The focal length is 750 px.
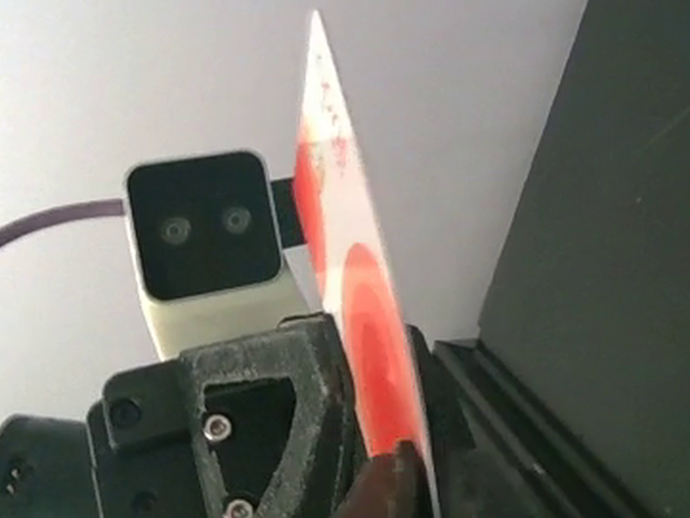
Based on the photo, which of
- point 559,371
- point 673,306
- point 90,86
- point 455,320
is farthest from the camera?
point 455,320

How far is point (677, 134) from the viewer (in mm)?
432

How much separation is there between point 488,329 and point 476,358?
0.037 meters

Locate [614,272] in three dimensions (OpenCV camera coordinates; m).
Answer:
(0.171, 0.009, 0.462)

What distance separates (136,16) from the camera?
597 mm

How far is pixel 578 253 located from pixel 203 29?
1.130 ft

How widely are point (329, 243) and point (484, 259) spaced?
582 mm

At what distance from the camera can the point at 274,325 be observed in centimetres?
23.1

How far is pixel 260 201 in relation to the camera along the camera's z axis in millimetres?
227

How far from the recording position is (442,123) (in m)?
0.661

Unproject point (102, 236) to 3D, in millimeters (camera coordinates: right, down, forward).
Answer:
(-195, -19, 624)

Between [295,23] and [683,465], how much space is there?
0.445m

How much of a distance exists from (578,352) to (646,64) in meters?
0.199

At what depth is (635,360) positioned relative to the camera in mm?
423

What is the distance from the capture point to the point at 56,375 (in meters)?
0.646

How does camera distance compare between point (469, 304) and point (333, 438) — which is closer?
point (333, 438)

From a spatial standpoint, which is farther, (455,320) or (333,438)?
(455,320)

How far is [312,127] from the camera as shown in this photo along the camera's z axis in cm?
13.0

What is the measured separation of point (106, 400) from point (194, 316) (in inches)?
1.40

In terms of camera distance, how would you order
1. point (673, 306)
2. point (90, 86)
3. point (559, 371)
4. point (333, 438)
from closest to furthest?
point (333, 438) < point (673, 306) < point (559, 371) < point (90, 86)

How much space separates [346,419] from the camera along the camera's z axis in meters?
0.136

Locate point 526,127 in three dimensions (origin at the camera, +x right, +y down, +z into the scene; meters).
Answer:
(0.167, -0.121, 0.674)

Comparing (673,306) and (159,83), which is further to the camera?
(159,83)
